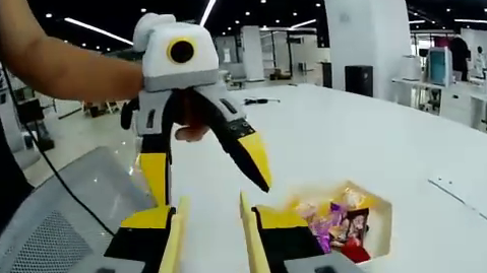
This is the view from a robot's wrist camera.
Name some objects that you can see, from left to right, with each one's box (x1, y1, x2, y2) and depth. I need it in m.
1. purple candy: [309, 219, 331, 254], 0.235 m
2. black speaker box: [345, 65, 373, 97], 2.371 m

